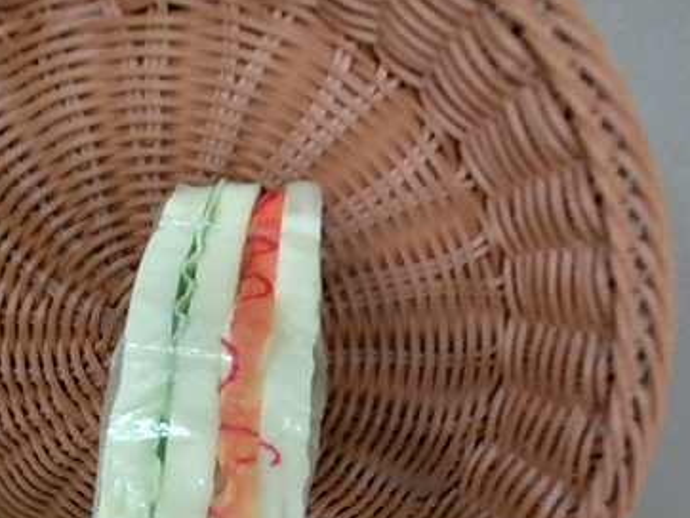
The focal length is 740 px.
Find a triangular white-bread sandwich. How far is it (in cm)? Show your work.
Position in the image: (202, 488)
Edge pixels: (99, 458), (310, 491)
Apparent size = √((310 - 99)² + (491 - 458)²) = 214 px
True size ≈ 4.9 cm
Distance from the camera = focal length · true size / apparent size = 740 · 4.9 / 214 = 16.9 cm
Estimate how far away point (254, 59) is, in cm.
22.1
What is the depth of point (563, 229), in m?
0.203
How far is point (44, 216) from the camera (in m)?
0.238
